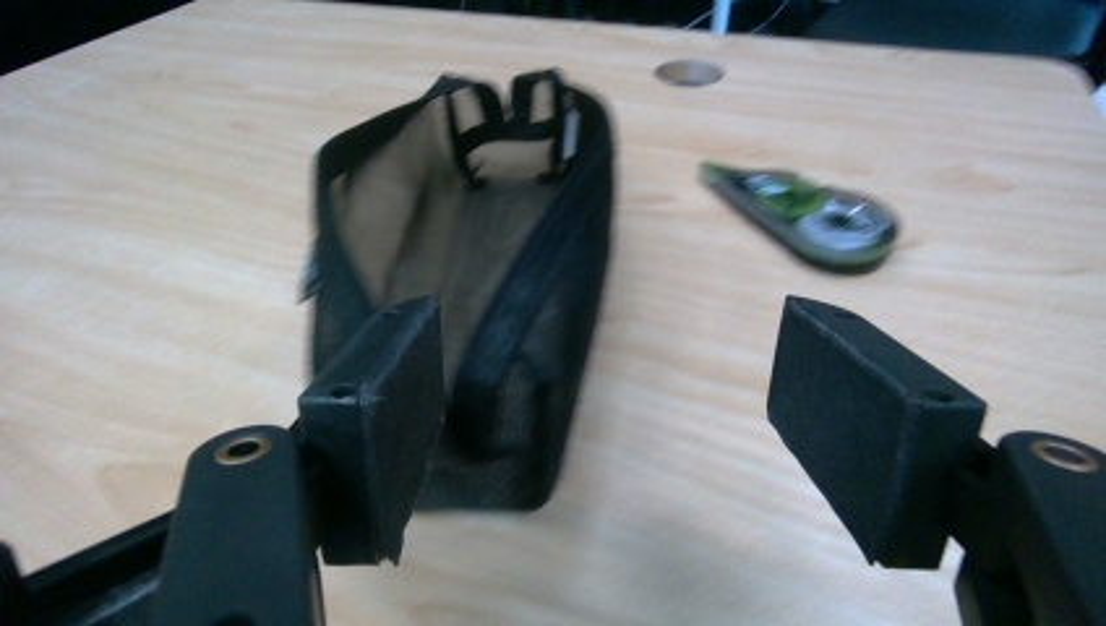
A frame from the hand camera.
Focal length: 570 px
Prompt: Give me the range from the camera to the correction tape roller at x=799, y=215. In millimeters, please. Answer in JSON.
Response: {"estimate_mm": 261}

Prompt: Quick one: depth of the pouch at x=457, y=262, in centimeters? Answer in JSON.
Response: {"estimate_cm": 27.2}

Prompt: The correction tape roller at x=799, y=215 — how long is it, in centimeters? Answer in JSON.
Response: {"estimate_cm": 9.2}

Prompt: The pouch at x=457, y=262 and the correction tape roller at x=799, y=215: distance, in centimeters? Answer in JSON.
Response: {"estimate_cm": 16.1}

